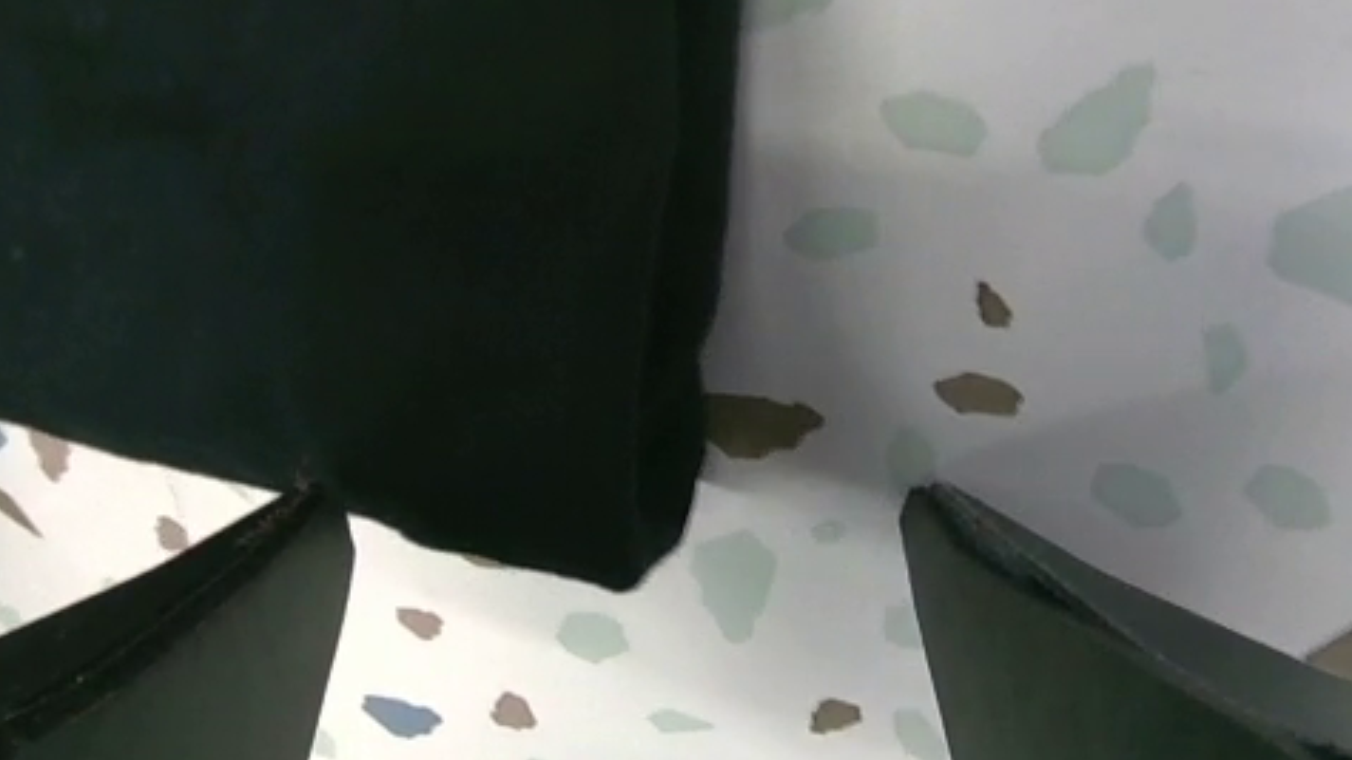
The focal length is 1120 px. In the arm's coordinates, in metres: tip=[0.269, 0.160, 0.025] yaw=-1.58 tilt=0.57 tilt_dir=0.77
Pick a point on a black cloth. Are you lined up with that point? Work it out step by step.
Black cloth: pixel (217, 64)
Going straight down, the gripper lands at: (624, 508)
Error right in the picture ≈ -0.056 m
Error up in the picture ≈ 0.053 m
Picture right, in the arm's axes = (cos(yaw), sin(yaw)) = (cos(-1.58), sin(-1.58)) = (-0.009, -1.000)
Picture up, in the arm's axes = (-sin(yaw), cos(yaw)) = (1.000, -0.009)
Move = error right × picture right + error up × picture up = -0.056 × (-0.009, -1.000) + 0.053 × (1.000, -0.009) = (0.054, 0.056) m
Target = tip + move = (0.269, 0.160) + (0.054, 0.056) = (0.323, 0.216) m
Distance to move = √(0.054² + 0.056²) = 0.078 m
Lined up (within 0.02 m)? 0.078 ≥ 0.02, so no
